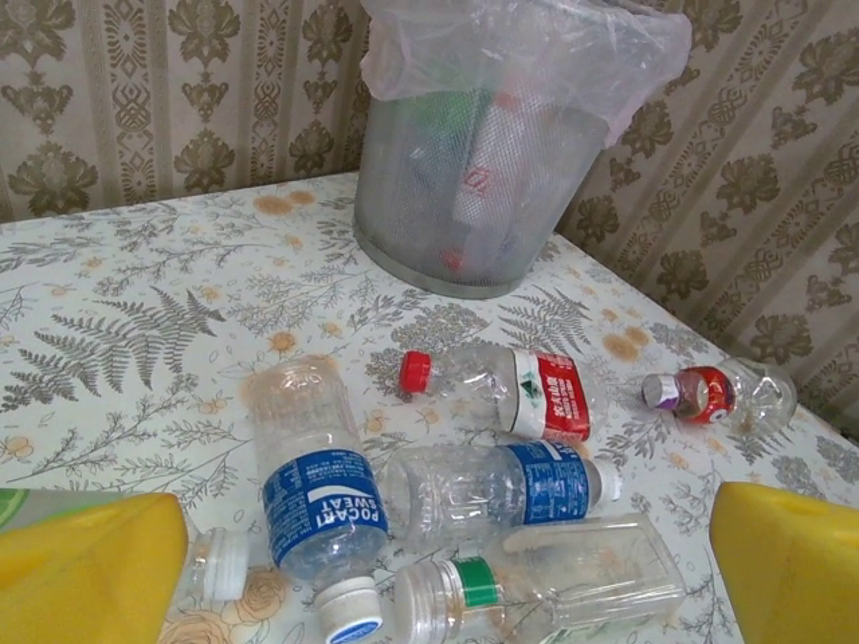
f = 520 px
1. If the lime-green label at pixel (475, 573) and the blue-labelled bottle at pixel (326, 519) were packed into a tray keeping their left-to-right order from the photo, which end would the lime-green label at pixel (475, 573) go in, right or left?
right
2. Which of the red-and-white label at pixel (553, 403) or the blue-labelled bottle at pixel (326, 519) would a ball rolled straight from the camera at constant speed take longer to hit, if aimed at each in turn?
the red-and-white label
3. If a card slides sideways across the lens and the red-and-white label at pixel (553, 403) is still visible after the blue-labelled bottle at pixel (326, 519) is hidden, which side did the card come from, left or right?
left
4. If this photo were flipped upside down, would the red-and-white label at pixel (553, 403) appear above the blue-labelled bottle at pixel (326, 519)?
no
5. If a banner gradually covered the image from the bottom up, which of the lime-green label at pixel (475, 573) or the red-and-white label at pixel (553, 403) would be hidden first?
the lime-green label
